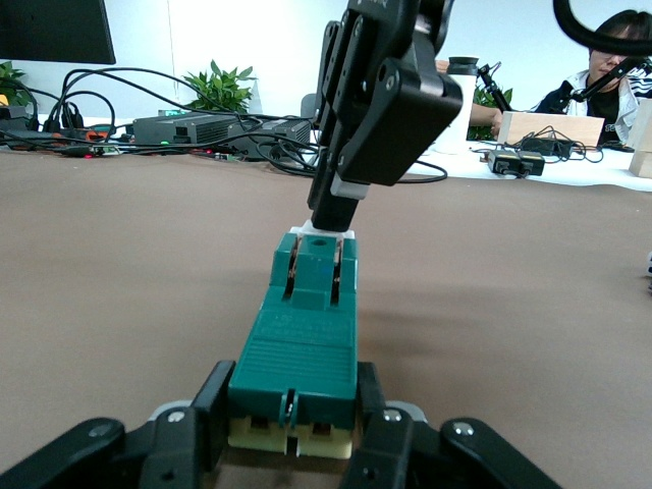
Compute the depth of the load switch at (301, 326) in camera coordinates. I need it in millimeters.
Measured from the camera, the load switch at (301, 326) is 163 millimeters away.
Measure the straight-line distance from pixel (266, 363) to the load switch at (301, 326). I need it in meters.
The Euclidean distance from pixel (266, 363) to the load switch at (301, 326) measures 0.025 meters.
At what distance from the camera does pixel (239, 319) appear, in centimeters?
The range from the camera to pixel (239, 319) is 22.2 centimeters.
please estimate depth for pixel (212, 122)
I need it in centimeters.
The camera sees pixel (212, 122) at a depth of 76.7 centimeters.
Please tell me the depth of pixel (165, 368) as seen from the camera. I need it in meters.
The camera is separated from pixel (165, 368) by 0.181 meters.
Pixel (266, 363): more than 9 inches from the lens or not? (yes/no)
no
